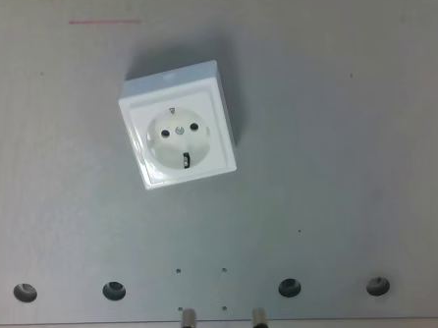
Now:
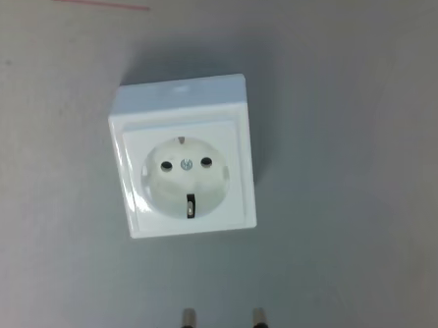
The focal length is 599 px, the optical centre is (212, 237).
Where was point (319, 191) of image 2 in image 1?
[287, 142]
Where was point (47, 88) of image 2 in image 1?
[73, 89]
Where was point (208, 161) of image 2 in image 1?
[195, 126]
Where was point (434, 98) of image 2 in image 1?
[362, 59]
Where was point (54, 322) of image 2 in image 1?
[98, 273]
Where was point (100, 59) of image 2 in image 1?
[109, 62]
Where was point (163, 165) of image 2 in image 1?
[163, 133]
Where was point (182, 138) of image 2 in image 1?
[172, 109]
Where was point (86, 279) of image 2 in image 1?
[118, 235]
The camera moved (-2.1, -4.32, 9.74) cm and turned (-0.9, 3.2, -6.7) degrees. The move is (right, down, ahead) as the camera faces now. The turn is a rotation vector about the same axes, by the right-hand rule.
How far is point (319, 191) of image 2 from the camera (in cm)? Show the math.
Match in image 1: (287, 142)
Lens distortion: small
Corrected for the turn = (287, 142) rotated by (0.9, -3.2, 6.7) degrees = (264, 140)
Shift in x = 264 - 319 = -55 px
Pixels from centre = 264 - 212 = 52 px
Depth = (focal length * move right - pixels from centre * move ahead) / shift = (599 * (-2.1) - 52 * 9.74) / (-55) = (-1257.9 - 506.48) / (-55) = -1764.38 / (-55) = 32.1 cm
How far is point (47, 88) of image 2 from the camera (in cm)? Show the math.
Match in image 1: (73, 89)
Lens distortion: small
Corrected for the turn = (73, 89) rotated by (0.9, -3.2, 6.7) degrees = (56, 59)
Shift in y = 59 - 88 = -29 px
Pixels from centre = 59 - 237 = -178 px
Depth = (focal length * move down - pixels from centre * move ahead) / shift = (599 * (-4.32) - (-178) * 9.74) / (-29) = (-2587.68 - (-1733.72)) / (-29) = -853.96 / (-29) = 29.4 cm
